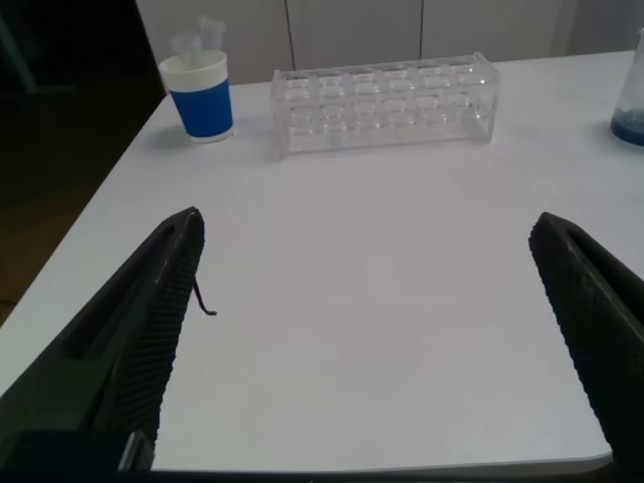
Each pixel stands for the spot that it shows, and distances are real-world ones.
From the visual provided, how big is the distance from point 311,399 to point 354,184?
0.233 metres

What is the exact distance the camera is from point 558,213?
0.371m

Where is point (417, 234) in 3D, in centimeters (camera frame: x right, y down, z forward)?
(8.2, -0.6, 36.8)

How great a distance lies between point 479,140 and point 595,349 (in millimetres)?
427

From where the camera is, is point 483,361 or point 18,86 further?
point 18,86

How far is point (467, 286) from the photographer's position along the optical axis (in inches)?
12.59

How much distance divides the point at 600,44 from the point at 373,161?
114.8 cm

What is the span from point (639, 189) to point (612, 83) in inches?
9.97

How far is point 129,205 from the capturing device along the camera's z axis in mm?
444

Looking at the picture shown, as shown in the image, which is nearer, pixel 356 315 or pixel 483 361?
pixel 483 361

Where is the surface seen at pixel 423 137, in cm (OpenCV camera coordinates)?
(11.3, -11.6, 48.3)

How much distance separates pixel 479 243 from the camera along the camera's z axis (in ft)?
1.157

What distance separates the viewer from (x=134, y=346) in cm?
7.8

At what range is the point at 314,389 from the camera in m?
0.269

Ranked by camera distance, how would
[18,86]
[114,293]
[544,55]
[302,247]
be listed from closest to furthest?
[114,293], [302,247], [544,55], [18,86]

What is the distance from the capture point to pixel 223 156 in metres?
0.507

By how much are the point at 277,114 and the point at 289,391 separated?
0.300 metres

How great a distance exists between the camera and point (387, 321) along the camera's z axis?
30.3cm

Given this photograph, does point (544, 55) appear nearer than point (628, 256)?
No

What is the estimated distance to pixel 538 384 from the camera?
0.843 feet

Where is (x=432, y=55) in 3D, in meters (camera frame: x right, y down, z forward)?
(0.343, -0.575, 1.332)

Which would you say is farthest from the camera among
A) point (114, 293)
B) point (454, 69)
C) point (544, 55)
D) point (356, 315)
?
point (544, 55)
